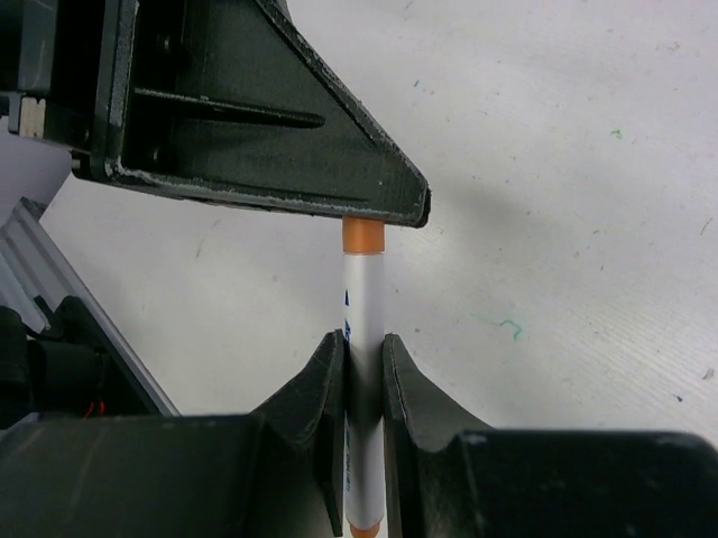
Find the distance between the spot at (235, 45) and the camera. Approximately 119 millimeters
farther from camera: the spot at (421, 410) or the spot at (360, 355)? The spot at (360, 355)
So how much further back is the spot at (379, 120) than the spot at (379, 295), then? Approximately 243 millimeters
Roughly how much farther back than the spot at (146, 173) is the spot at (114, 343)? Approximately 327 millimeters
